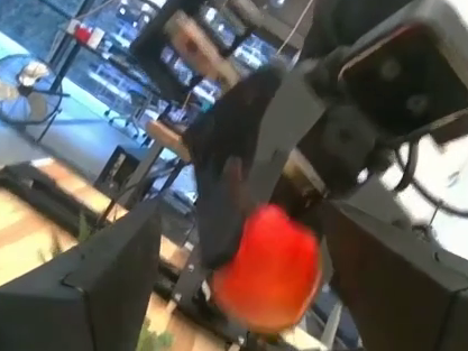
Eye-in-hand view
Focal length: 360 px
Prompt: is the red-orange toy fruit near <265, 285> over 4 cm wide
Response: no

